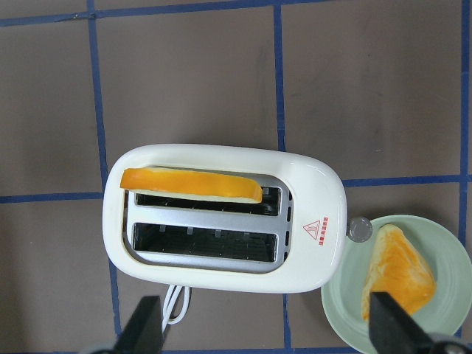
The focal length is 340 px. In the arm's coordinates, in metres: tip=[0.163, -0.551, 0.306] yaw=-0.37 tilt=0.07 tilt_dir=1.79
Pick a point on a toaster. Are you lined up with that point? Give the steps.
Toaster: at (279, 243)
Going straight down, the gripper lands at: (258, 232)
Offset right in the image: about 0.019 m
Offset up in the image: about -0.011 m
Image right, in the arm's axes = (cos(yaw), sin(yaw)) = (cos(-0.37), sin(-0.37)) = (0.932, -0.362)
Image up, in the arm's axes = (-sin(yaw), cos(yaw)) = (0.362, 0.932)
Move = offset right * image right + offset up * image up = 0.019 * (0.932, -0.362) + (-0.011) * (0.362, 0.932) = (0.014, -0.017) m
Goal = tip + move = (0.163, -0.551) + (0.014, -0.017) = (0.177, -0.568) m
Length of the move = sqrt(0.014^2 + (-0.017)^2) = 0.022 m
Lined up (within 0.02 m)? 0.022 >= 0.02, so no
